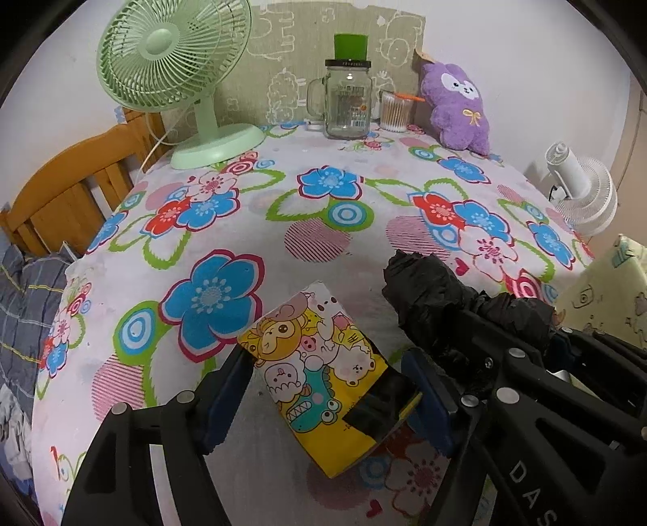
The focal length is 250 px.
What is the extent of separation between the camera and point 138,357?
0.432 ft

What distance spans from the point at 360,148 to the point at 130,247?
334mm

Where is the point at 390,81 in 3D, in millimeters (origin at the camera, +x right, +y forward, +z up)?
(135, 381, 422)

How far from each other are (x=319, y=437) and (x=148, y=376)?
0.12 meters

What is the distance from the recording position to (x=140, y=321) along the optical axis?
15.0 centimetres

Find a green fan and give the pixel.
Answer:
(174, 61)

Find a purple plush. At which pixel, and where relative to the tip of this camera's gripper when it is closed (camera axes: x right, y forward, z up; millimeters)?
(454, 104), offset (235, 192, 359)

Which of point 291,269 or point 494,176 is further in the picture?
point 494,176

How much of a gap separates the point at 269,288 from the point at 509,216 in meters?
0.28

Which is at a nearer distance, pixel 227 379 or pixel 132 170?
pixel 227 379

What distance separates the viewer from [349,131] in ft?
1.12

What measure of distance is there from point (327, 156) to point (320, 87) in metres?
0.23

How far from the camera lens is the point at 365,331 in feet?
0.49

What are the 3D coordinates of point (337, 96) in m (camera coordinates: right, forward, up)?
(0.018, 0.300, 0.283)

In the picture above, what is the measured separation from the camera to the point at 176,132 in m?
0.40

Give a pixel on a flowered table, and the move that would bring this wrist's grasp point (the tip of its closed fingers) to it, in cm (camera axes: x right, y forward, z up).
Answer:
(323, 225), offset (-0.2, 8.1, 8.4)

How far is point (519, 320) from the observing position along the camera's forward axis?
0.08 meters

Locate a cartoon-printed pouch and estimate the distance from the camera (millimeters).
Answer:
[320, 363], 96 millimeters

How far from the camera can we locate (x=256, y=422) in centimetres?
11.4

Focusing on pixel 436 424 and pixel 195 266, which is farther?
pixel 195 266

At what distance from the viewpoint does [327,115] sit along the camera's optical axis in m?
0.33
